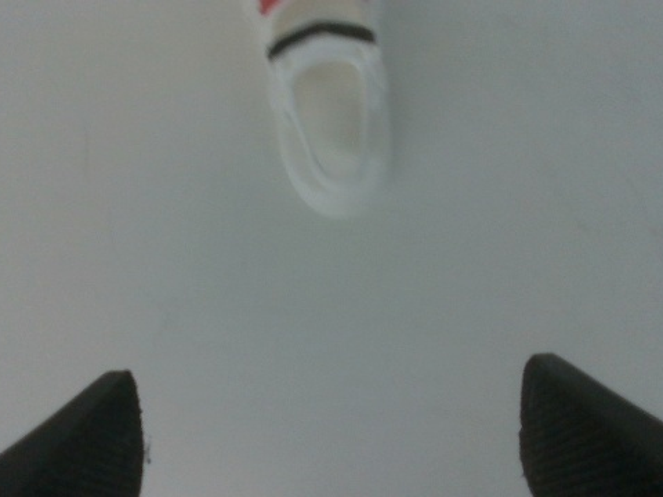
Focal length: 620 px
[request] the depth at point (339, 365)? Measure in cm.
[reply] That's 28.3 cm.
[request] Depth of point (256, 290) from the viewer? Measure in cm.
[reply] Estimated at 28.1 cm.
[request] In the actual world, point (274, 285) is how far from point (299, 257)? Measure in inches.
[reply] Approximately 0.7 in.
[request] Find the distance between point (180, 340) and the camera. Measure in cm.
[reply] Point (180, 340) sits about 28.1 cm away.
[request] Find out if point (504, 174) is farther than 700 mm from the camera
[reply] no
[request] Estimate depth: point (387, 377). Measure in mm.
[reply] Somewhere near 284 mm.
